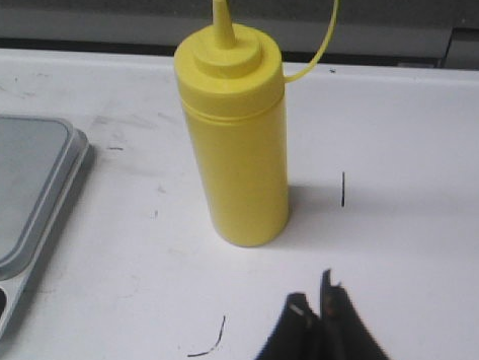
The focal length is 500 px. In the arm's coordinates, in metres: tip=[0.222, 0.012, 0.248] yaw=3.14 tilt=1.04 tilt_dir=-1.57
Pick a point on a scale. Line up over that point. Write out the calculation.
Scale: at (35, 154)
Spot straight below the gripper: below the picture
Offset right in the picture ~ -0.219 m
Offset up in the picture ~ 0.224 m
Picture right, in the arm's axes = (cos(yaw), sin(yaw)) = (cos(3.14), sin(3.14)) = (-1.000, 0.002)
Picture up, in the arm's axes = (-sin(yaw), cos(yaw)) = (-0.002, -1.000)
Move = offset right * picture right + offset up * picture up = -0.219 * (-1.000, 0.002) + 0.224 * (-0.002, -1.000) = (0.219, -0.224) m
Target = tip + move = (0.222, 0.012) + (0.219, -0.224) = (0.441, -0.212) m
Distance to move = sqrt(0.219**2 + (-0.224)**2) = 0.313 m
Lined up already (within 0.02 m)? 0.313 >= 0.02, so no
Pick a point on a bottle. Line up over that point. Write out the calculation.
Bottle: at (232, 80)
Spot straight below the gripper: below the picture
Offset right in the picture ~ -0.044 m
Offset up in the picture ~ 0.166 m
Picture right, in the arm's axes = (cos(yaw), sin(yaw)) = (cos(3.14), sin(3.14)) = (-1.000, 0.002)
Picture up, in the arm's axes = (-sin(yaw), cos(yaw)) = (-0.002, -1.000)
Move = offset right * picture right + offset up * picture up = -0.044 * (-1.000, 0.002) + 0.166 * (-0.002, -1.000) = (0.044, -0.166) m
Target = tip + move = (0.222, 0.012) + (0.044, -0.166) = (0.266, -0.154) m
Distance to move = sqrt(0.044**2 + (-0.166)**2) = 0.172 m
Lined up already (within 0.02 m)? 0.172 >= 0.02, so no
